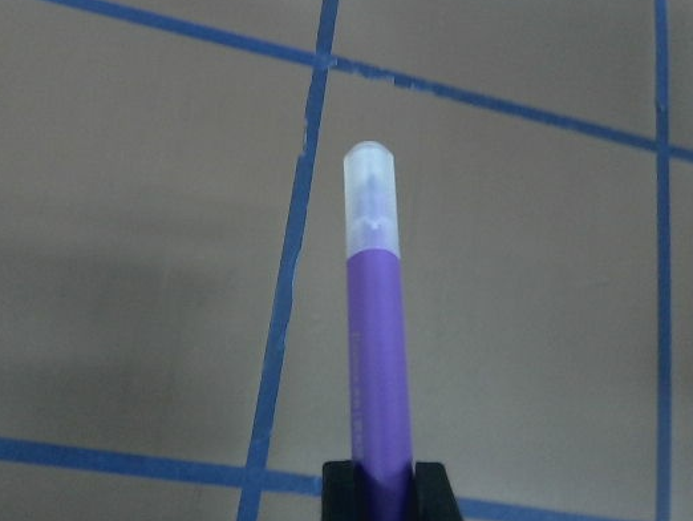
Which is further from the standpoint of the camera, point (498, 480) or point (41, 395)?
point (498, 480)

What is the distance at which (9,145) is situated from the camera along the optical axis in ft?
0.999

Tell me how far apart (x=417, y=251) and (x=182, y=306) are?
13.0 cm

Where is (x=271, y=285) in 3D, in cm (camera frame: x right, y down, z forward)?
(-3.9, 1.3, 32.2)

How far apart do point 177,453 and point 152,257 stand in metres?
0.097

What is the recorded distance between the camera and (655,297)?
1.241 ft

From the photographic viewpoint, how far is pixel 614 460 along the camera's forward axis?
34.9 cm

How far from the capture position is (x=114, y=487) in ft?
0.933

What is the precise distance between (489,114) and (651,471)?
8.95 inches

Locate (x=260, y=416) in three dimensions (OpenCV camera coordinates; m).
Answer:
(-0.043, 0.078, 0.307)

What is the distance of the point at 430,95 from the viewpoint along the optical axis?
0.368 m

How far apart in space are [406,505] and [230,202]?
218 mm

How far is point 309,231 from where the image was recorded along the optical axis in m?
0.333

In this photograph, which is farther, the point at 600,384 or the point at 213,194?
the point at 600,384

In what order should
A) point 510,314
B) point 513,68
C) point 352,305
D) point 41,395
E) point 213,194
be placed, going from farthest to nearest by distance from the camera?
point 513,68 → point 510,314 → point 213,194 → point 41,395 → point 352,305

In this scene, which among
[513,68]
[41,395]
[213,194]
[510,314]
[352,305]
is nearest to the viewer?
[352,305]

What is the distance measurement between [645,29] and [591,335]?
21.3 cm

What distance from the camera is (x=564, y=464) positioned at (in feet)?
1.119

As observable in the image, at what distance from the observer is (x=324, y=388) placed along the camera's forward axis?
0.317 meters

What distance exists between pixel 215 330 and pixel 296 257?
0.186 feet

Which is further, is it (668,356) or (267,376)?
(668,356)

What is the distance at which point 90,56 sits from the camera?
32.3 cm

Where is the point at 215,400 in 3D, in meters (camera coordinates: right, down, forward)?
(-0.064, 0.069, 0.303)
